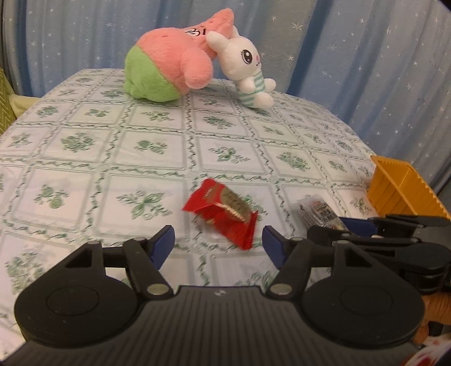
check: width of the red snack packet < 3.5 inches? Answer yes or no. yes
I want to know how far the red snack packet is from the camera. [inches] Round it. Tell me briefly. The camera sees the red snack packet at a depth of 7 inches.
